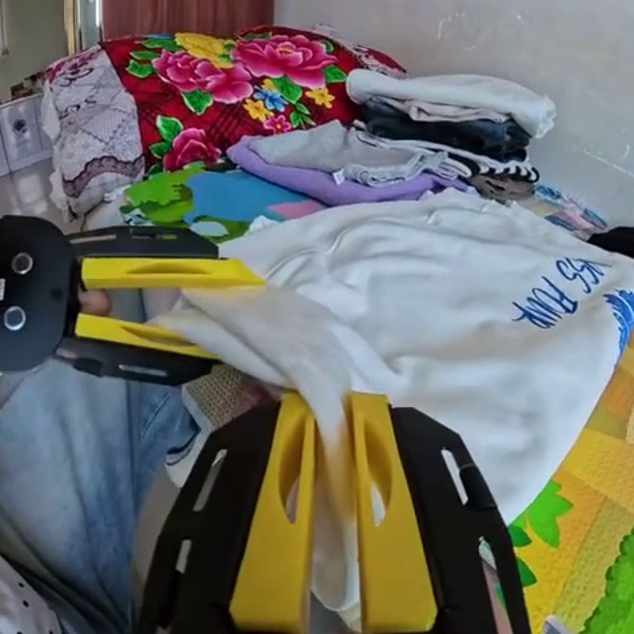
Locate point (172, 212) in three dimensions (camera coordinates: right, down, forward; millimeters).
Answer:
(-226, -171, 570)

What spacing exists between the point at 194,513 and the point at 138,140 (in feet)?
2.558

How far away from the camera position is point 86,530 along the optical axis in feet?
1.042

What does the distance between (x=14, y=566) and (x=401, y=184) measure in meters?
0.714

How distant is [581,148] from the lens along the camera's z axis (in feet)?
2.734

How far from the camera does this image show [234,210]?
0.578 metres

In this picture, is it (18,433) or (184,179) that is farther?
(184,179)

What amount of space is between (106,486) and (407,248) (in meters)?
0.413

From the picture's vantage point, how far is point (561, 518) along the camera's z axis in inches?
7.35

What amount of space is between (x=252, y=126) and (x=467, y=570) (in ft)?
2.956

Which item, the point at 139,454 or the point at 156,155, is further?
the point at 156,155

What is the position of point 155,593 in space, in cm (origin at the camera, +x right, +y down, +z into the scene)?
(-3.2, 5.0, 5.3)

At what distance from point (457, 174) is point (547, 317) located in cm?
49.8

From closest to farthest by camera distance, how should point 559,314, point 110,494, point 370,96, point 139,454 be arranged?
1. point 559,314
2. point 110,494
3. point 139,454
4. point 370,96

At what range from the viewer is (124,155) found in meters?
0.654

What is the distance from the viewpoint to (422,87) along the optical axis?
2.417ft

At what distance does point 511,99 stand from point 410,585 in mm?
846

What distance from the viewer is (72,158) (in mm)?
604

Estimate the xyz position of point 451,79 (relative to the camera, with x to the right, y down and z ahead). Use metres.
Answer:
(0.316, -0.599, 0.811)

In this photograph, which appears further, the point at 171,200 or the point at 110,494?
the point at 171,200

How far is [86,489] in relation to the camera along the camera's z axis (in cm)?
33.5

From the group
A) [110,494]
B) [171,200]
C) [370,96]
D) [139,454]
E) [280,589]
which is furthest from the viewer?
[370,96]

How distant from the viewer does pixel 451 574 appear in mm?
55
